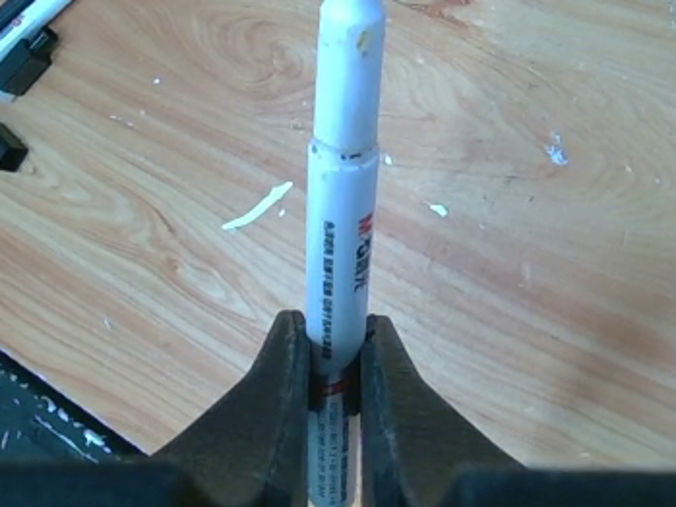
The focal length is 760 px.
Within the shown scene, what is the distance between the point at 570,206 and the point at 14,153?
0.239 meters

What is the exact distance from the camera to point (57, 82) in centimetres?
33.3

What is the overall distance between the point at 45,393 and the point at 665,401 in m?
0.250

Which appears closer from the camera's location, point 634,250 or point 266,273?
point 634,250

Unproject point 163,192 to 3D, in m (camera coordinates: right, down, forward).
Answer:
(-0.071, -0.025, 0.306)

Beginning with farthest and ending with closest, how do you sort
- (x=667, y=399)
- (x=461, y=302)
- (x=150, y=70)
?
(x=150, y=70), (x=461, y=302), (x=667, y=399)

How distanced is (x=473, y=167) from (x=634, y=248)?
5.8 cm

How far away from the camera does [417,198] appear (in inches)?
10.30

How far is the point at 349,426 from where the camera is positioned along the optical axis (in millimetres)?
132

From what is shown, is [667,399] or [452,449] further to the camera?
[667,399]

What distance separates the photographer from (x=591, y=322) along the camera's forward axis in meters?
0.236

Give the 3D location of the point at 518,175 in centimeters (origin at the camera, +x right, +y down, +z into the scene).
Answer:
(5.9, -2.6, 24.7)

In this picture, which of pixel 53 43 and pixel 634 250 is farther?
pixel 53 43

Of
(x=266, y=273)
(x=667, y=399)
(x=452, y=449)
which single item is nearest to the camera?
(x=452, y=449)

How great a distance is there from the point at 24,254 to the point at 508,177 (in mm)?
217

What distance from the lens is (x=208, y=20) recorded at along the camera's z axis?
0.300 metres

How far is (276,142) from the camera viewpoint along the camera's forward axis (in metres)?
0.285

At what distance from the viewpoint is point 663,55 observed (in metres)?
0.229

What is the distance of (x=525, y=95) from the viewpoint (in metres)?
0.247

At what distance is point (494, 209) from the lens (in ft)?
0.820

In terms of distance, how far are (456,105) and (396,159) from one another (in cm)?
2.8

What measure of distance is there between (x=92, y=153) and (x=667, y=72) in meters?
0.228

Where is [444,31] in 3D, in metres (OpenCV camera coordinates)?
(0.037, -0.077, 0.259)
